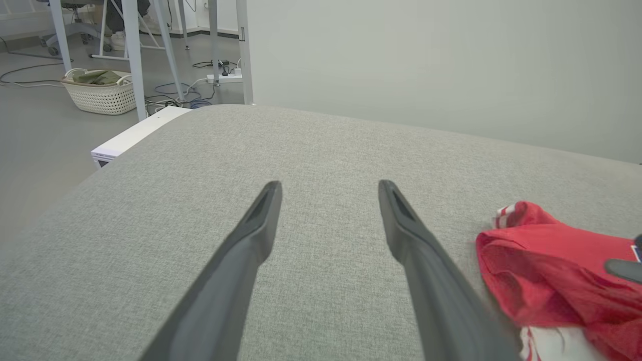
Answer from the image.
depth gap the woven basket at <100, 93> vs pixel <580, 207> - 75 centimeters
depth to the garment at <552, 271> - 17 centimeters
distance camera to pixel <60, 345> - 16 centimeters
sensor-to-pixel <360, 109> distance - 71 centimeters
